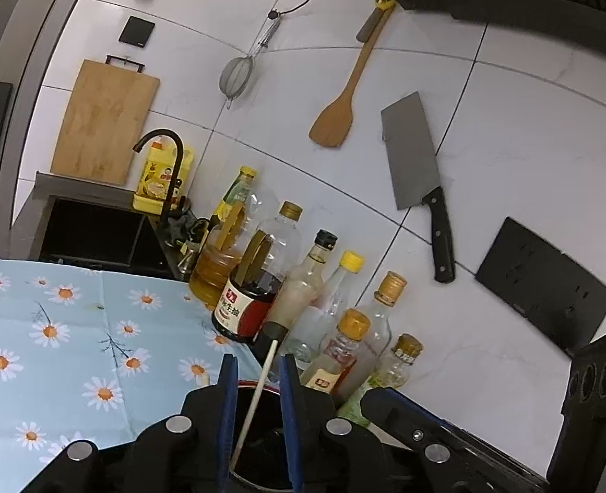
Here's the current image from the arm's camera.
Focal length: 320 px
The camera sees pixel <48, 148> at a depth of 71.8 centimetres.
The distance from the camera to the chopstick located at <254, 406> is 22.4 centimetres.
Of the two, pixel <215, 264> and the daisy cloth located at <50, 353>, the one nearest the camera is the daisy cloth located at <50, 353>.
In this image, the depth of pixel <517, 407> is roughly 28.3 centimetres.
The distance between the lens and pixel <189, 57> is 84.8 centimetres.
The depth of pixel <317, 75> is 65.8 centimetres.
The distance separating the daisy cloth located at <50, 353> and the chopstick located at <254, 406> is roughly 30.1 centimetres.
